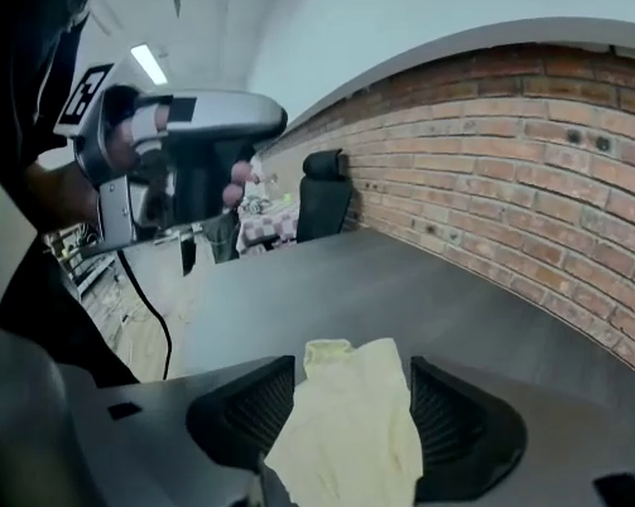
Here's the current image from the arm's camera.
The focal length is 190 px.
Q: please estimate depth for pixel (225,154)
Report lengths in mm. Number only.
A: 122
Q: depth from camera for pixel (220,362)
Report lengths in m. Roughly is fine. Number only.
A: 0.32
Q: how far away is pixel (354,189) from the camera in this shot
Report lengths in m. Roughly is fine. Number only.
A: 0.98
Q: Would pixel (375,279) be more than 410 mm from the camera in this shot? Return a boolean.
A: true
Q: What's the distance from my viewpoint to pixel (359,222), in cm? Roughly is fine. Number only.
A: 102
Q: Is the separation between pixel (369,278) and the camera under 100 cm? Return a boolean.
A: true
